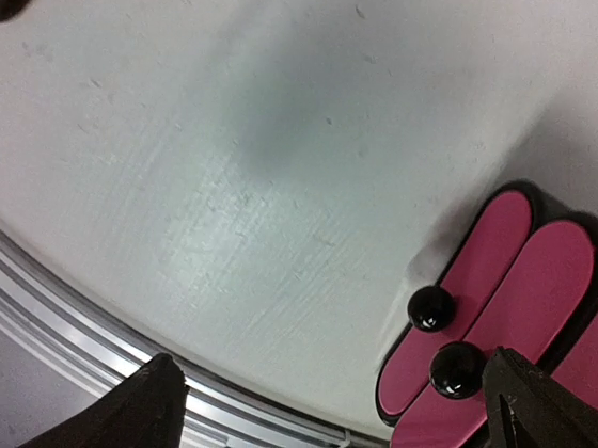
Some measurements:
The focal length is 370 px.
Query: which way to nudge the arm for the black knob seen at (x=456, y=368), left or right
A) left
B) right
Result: B) right
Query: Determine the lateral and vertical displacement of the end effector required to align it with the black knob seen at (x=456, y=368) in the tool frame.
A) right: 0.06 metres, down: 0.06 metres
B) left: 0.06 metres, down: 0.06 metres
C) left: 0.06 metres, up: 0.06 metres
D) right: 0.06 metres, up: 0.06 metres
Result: A) right: 0.06 metres, down: 0.06 metres
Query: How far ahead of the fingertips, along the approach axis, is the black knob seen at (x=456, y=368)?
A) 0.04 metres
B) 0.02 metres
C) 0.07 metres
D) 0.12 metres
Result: A) 0.04 metres
